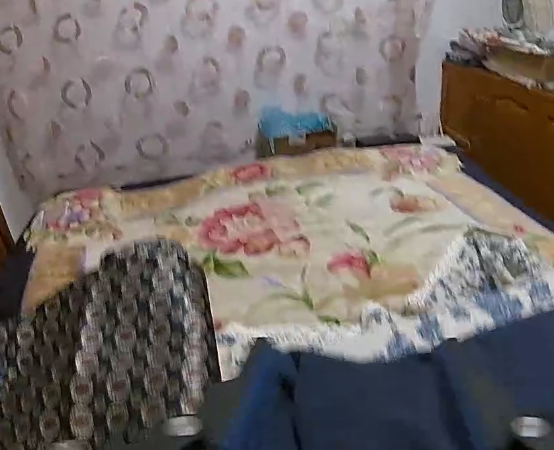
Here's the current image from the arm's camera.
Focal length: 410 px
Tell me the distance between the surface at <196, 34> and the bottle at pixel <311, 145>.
No bottle in view, so I can't say.
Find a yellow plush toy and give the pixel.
I'd need a view that shows the yellow plush toy, and this one doesn't.
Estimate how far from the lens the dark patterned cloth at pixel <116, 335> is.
About 0.8 ft.
